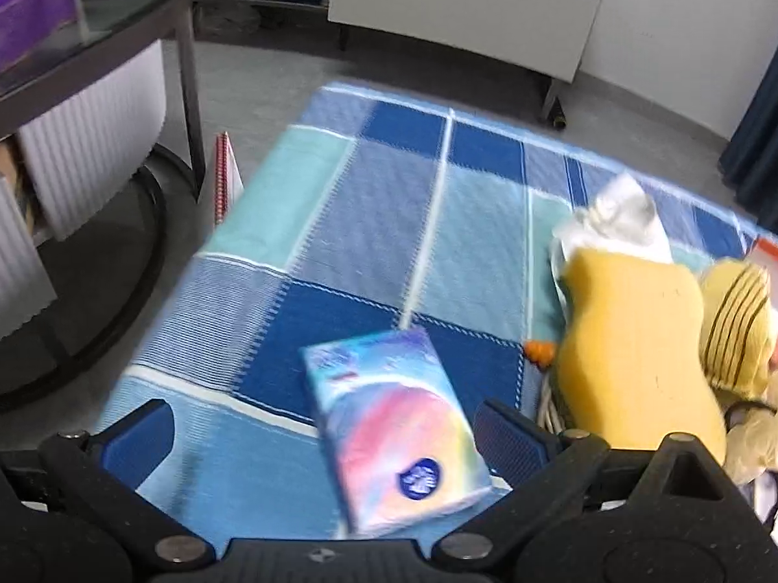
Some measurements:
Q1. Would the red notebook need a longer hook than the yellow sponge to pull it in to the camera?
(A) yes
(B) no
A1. A

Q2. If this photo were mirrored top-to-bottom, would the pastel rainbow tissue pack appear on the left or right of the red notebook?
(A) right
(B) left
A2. A

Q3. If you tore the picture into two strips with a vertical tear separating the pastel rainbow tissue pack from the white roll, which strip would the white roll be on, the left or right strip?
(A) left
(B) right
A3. B

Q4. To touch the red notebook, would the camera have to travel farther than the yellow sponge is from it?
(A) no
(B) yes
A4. B

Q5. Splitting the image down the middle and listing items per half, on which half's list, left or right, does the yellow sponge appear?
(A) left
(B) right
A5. B

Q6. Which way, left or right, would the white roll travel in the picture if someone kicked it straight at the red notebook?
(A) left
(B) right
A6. A

